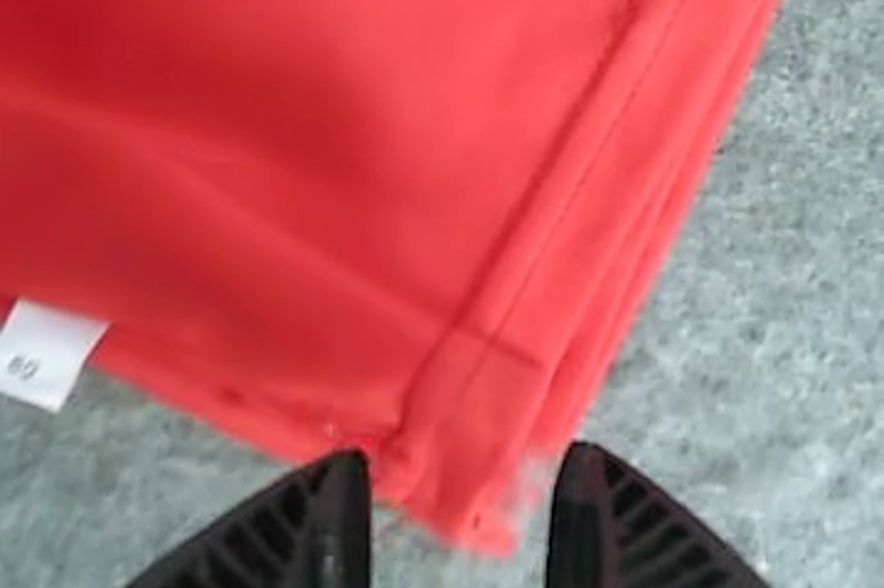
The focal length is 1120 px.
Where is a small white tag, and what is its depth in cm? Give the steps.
Position in the image: (40, 357)
Endpoints: (13, 397), (60, 314)
Apparent size = sqrt((60 - 13)**2 + (397 - 314)**2) = 95 px
Actual size ~ 1.6 cm
Distance = focal length * actual size / apparent size = 1120 * 1.6 / 95 = 18.9 cm
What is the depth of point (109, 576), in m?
0.190
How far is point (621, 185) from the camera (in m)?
0.190
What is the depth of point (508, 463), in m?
0.187
